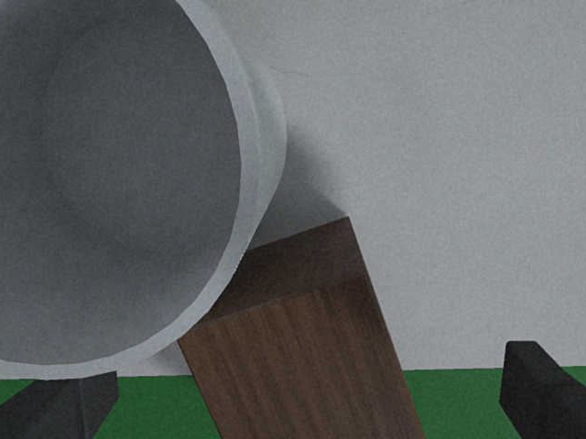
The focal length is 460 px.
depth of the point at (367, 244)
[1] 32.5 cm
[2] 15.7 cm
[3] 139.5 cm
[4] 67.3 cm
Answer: 2
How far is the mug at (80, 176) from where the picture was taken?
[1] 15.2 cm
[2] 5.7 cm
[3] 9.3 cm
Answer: 1
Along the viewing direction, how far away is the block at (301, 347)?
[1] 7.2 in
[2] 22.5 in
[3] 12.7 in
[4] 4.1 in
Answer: 4
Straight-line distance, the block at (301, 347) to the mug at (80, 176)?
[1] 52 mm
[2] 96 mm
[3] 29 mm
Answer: 2
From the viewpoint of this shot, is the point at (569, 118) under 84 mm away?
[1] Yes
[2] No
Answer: 2
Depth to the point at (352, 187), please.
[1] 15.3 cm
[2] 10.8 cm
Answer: 1
